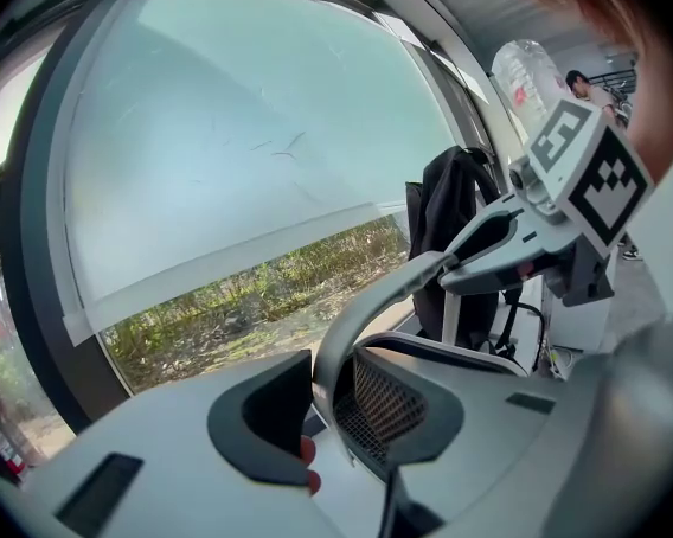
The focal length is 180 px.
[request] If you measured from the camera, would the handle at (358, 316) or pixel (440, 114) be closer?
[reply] the handle at (358, 316)
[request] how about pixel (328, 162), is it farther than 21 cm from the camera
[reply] yes
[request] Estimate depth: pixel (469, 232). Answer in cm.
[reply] approximately 16.4 cm
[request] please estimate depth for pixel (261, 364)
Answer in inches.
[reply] approximately 3.2 in
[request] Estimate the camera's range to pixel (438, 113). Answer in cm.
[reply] approximately 76.7 cm
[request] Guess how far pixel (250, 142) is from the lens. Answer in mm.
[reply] approximately 291 mm
